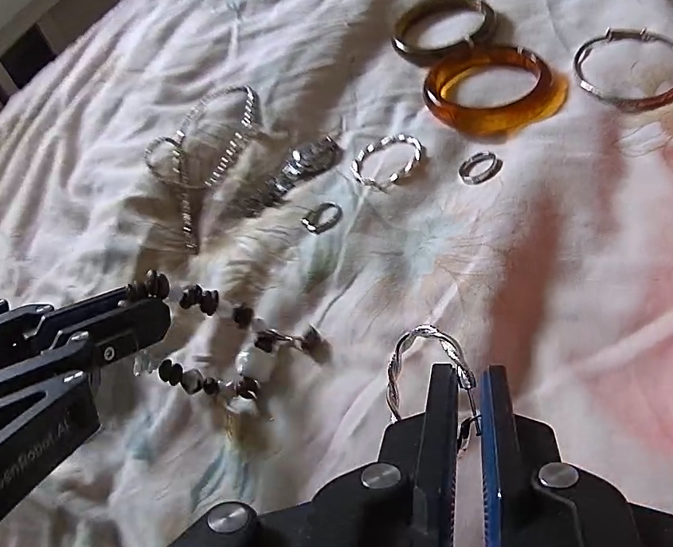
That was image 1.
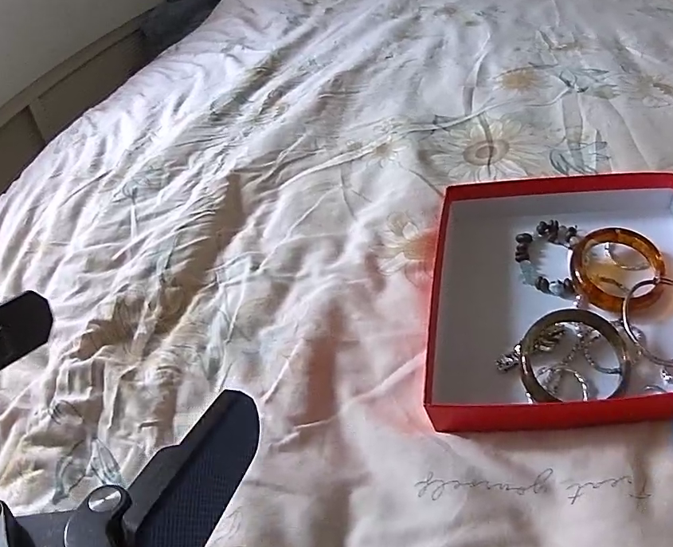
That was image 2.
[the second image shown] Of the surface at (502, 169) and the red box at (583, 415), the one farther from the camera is the surface at (502, 169).
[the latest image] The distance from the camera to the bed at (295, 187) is 53 centimetres.
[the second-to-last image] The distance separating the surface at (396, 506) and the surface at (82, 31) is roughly 165 centimetres.
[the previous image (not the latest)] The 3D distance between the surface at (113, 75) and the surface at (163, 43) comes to 7 centimetres.
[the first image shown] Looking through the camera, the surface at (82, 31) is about 126 centimetres away.
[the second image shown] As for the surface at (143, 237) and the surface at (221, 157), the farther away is the surface at (221, 157).
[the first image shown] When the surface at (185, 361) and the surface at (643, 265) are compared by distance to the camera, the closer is the surface at (643, 265).
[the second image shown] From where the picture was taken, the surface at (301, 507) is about 28 centimetres away.
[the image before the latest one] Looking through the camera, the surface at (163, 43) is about 50 centimetres away.
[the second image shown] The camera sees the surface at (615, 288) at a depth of 32 centimetres.
